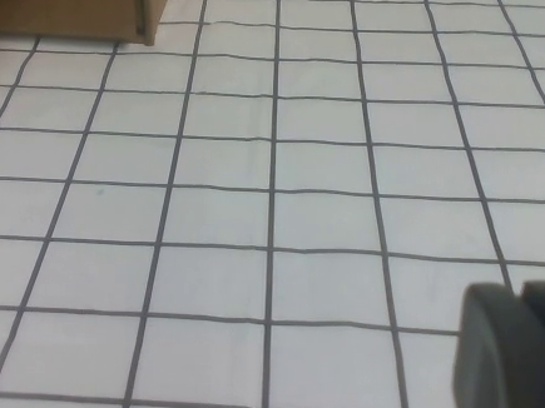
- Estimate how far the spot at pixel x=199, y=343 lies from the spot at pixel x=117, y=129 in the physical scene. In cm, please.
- Roughly 14.5cm
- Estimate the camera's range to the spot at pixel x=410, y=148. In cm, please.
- Roughly 38.0cm
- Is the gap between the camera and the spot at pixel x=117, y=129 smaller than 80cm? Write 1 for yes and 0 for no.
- 1
